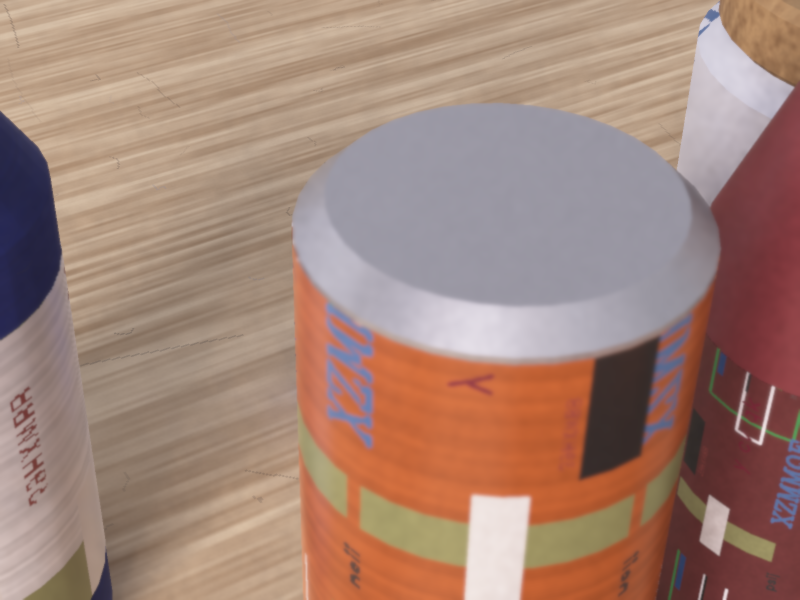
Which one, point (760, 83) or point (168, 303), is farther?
point (168, 303)

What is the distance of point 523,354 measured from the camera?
0.529ft

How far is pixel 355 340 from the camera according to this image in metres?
0.169

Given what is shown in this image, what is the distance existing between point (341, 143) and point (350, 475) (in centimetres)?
27.0

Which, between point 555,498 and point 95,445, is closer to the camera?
point 555,498

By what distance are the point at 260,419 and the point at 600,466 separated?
180 mm

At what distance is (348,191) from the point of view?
180 millimetres

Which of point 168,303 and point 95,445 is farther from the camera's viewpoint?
point 168,303

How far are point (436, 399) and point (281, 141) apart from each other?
11.28 inches

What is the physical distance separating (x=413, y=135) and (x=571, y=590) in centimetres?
6.2

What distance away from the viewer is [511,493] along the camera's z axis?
0.571 ft

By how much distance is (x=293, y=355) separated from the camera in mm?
364

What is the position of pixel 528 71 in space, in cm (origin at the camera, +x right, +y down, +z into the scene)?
(4.2, -7.5, 48.2)

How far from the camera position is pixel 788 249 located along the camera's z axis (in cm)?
21.5

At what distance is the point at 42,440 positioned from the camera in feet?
0.815

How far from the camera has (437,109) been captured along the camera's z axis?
7.71 inches

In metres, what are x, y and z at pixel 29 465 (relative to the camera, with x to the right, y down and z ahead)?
(-0.063, 0.028, 0.247)

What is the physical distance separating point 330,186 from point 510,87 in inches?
11.86

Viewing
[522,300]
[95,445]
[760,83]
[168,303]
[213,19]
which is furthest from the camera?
[213,19]

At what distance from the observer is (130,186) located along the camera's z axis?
42.3 centimetres

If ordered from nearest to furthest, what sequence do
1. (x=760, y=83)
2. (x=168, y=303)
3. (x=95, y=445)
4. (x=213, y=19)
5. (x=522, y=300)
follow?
(x=522, y=300) → (x=760, y=83) → (x=95, y=445) → (x=168, y=303) → (x=213, y=19)

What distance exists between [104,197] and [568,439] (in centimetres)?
27.3

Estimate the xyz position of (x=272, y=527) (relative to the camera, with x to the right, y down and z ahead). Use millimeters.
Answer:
(-28, 49, 318)
